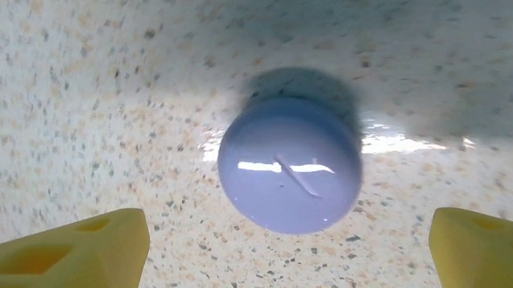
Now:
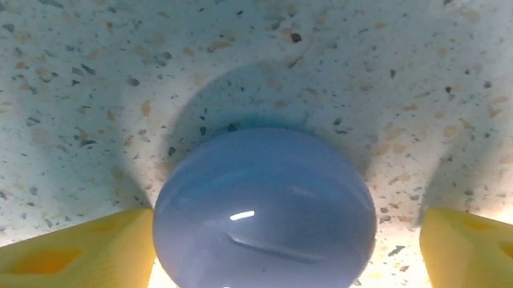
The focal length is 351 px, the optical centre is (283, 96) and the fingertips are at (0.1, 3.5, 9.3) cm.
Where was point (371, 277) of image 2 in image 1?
[326, 251]
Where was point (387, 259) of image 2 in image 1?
[343, 242]
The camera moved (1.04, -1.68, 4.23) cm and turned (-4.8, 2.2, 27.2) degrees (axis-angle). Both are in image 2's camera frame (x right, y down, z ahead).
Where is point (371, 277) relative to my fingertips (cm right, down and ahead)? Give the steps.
In image 1: (326, 251)
Lens distortion: small
Without the rotation = (326, 251) rotated by (4.8, -2.2, -27.2) degrees = (369, 185)
Parallax in y = 185 - 277 = -92 px
Pixels from centre = 185 - 96 = 89 px
Depth = (focal length × move down - pixels from centre × move ahead) / parallax = (351 × (-1.68) - 89 × 4.23) / (-92) = (-589.68 - 376.47) / (-92) = -966.15 / (-92) = 10.5 cm
Right of the camera = (x - centre x) × depth / focal length = (371 - 283) × 10.5 / 351 = 2.6 cm
Down from the camera = (y - centre y) × depth / focal length = (277 - 96) × 10.5 / 351 = 5.4 cm
From the fingertips = (right, down, depth) - fingertips = (2.6, 5.4, 10.5) - (0.1, 3.5, 9.3) = (2.5, 1.9, 1.2) cm
Would the fingertips close on that exact spot? no
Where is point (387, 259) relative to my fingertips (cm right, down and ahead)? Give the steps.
In image 1: (343, 242)
Lens distortion: small
Without the rotation = (343, 242) rotated by (4.8, -2.2, -27.2) degrees = (379, 170)
Parallax in y = 170 - 259 = -89 px
Pixels from centre = 170 - 96 = 74 px
Depth = (focal length × move down - pixels from centre × move ahead) / parallax = (351 × (-1.68) - 74 × 4.23) / (-89) = (-589.68 - 313.02) / (-89) = -902.7 / (-89) = 10.1 cm
Right of the camera = (x - centre x) × depth / focal length = (387 - 283) × 10.1 / 351 = 3.0 cm
Down from the camera = (y - centre y) × depth / focal length = (259 - 96) × 10.1 / 351 = 4.7 cm
From the fingertips = (right, down, depth) - fingertips = (3.0, 4.7, 10.1) - (0.1, 3.5, 9.3) = (2.9, 1.2, 0.8) cm
Would the fingertips close on that exact spot? maybe
